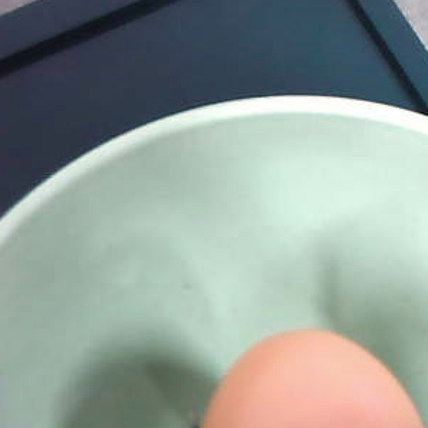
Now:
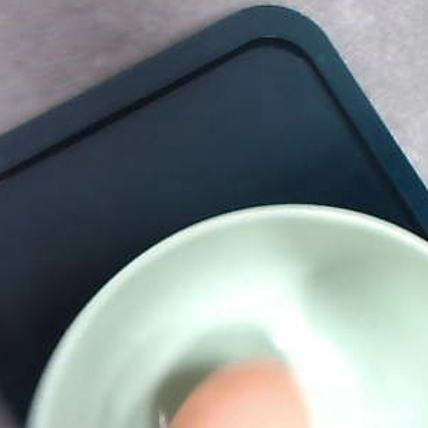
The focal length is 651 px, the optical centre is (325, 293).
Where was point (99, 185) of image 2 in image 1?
[53, 119]
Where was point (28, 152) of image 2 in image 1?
out of view
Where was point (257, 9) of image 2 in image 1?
out of view
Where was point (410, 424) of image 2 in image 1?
out of view
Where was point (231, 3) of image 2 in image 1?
out of view
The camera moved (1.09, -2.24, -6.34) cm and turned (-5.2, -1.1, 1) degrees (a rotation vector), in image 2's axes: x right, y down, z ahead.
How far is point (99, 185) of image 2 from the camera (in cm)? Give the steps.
Same point in image 1: (53, 119)
Lens distortion: small
Corrected for the turn = (53, 119) rotated by (5.2, 1.1, -1) degrees = (56, 60)
Disparity in y = 60 − 185 = -125 px
Pixels from centre = 60 − 293 = -233 px
Depth = (focal length × move down − pixels from centre × move ahead) ÷ disparity = (651 × (-2.24) − (-233) × (-6.34)) ÷ (-125) = (-1458.24 − 1477.22) ÷ (-125) = -2935.46 ÷ (-125) = 23.5 cm
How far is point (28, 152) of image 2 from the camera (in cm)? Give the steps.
Same point in image 1: out of view, so can't triangulate
Depth by eye ≈ 23.2 cm
